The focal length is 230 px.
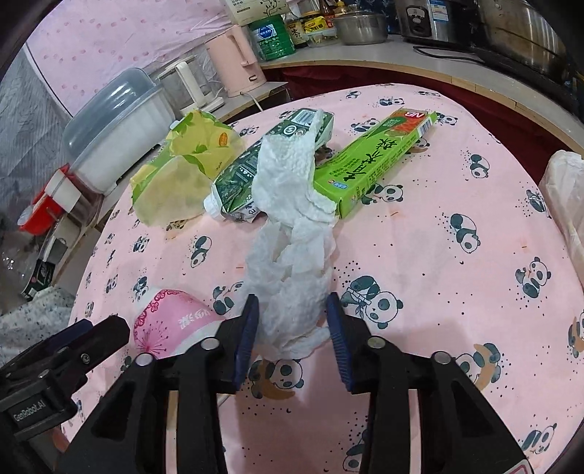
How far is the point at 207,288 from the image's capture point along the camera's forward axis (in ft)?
0.56

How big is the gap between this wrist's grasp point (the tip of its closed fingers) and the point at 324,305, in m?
0.02

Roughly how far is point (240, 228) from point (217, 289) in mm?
58

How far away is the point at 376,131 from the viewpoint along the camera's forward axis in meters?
0.18

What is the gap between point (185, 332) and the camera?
0.349 feet

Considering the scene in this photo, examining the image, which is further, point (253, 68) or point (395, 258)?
point (253, 68)

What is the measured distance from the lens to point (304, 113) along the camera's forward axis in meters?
0.18

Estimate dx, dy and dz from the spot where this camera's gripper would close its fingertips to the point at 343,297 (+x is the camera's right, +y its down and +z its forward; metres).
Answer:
(0.029, -0.005, 0.002)

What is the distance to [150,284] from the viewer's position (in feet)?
0.65

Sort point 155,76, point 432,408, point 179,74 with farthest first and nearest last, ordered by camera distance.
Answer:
point 155,76 → point 179,74 → point 432,408

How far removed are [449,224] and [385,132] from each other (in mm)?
102

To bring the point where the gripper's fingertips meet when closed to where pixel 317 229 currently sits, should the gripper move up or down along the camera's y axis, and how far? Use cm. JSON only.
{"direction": "up", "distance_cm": 4.6}

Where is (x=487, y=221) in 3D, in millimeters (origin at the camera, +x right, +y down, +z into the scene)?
(140, -17, 118)

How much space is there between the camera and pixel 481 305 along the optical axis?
3.72 inches

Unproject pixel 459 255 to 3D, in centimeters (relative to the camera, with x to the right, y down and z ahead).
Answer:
(10.6, 0.7, 11.7)

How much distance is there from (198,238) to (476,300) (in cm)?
23.1

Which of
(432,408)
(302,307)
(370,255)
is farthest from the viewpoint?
(370,255)

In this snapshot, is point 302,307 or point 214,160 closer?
point 302,307

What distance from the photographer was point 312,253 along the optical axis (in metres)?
0.13

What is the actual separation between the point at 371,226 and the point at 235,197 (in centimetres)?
10.4

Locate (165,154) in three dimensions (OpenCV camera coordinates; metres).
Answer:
(-0.128, -0.091, 0.187)

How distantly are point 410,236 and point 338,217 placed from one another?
2.10 inches

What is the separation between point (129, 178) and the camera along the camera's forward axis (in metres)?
0.53

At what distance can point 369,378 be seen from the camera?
0.209 feet

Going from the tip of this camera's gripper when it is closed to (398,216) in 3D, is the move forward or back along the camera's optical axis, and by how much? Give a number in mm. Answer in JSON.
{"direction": "forward", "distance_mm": 20}

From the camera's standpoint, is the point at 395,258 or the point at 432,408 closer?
the point at 432,408

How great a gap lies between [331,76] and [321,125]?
0.47 m
